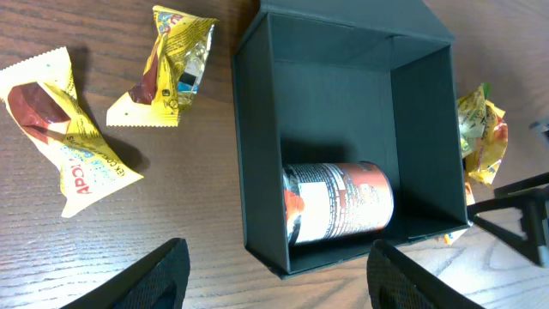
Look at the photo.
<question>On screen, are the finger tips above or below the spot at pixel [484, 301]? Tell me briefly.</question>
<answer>In the photo, the finger tips are above the spot at pixel [484, 301].</answer>
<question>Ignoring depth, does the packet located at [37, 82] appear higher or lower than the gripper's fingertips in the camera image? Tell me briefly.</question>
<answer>In the camera image, the packet located at [37, 82] appears higher than the gripper's fingertips.</answer>
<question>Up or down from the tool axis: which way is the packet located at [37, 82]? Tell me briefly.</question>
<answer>It's up.</answer>
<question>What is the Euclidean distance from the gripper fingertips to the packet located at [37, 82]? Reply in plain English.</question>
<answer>Straight-line range from the fingertips to the packet located at [37, 82]: 18.8 centimeters.</answer>
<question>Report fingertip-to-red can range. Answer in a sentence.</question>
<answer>From the end effector fingertips to the red can it is 12.9 centimeters.</answer>
